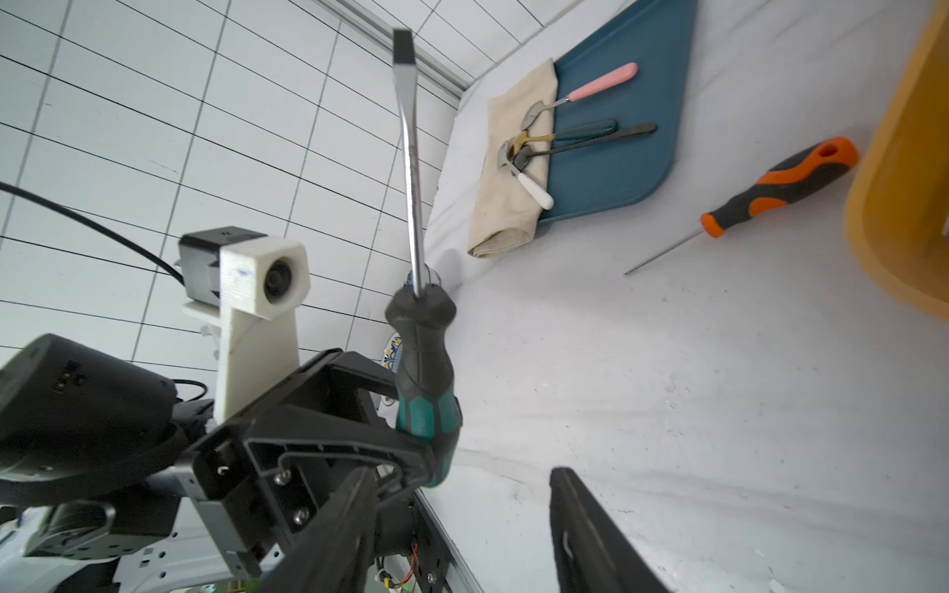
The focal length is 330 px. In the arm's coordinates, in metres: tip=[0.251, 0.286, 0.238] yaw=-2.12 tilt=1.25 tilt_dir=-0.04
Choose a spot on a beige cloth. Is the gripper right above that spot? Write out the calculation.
Beige cloth: pixel (505, 213)
Where the gripper would land: (757, 495)
Gap right in the image ≈ -0.160 m
Gap up in the image ≈ 0.311 m
Image right, in the arm's axes = (cos(yaw), sin(yaw)) = (cos(-2.12), sin(-2.12)) = (-0.522, -0.853)
Image up, in the arm's axes = (-sin(yaw), cos(yaw)) = (0.853, -0.522)
Move = gap right * image right + gap up * image up = -0.160 * (-0.522, -0.853) + 0.311 * (0.853, -0.522) = (0.349, -0.026) m
Target = tip + move = (0.251, 0.286) + (0.349, -0.026) = (0.600, 0.260) m
Length of the move = sqrt(0.349^2 + (-0.026)^2) = 0.350 m
Lined up (within 0.02 m)? 0.350 >= 0.02, so no
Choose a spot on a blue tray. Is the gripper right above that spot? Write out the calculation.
Blue tray: pixel (601, 178)
Where the gripper would land: (757, 495)
Gap right in the image ≈ -0.037 m
Gap up in the image ≈ 0.281 m
Image right, in the arm's axes = (cos(yaw), sin(yaw)) = (cos(-2.12), sin(-2.12)) = (-0.522, -0.853)
Image up, in the arm's axes = (-sin(yaw), cos(yaw)) = (0.853, -0.522)
Move = gap right * image right + gap up * image up = -0.037 * (-0.522, -0.853) + 0.281 * (0.853, -0.522) = (0.259, -0.115) m
Target = tip + move = (0.251, 0.286) + (0.259, -0.115) = (0.510, 0.171) m
Length of the move = sqrt(0.259^2 + (-0.115)^2) = 0.283 m
Lined up (within 0.02 m)? 0.283 >= 0.02, so no
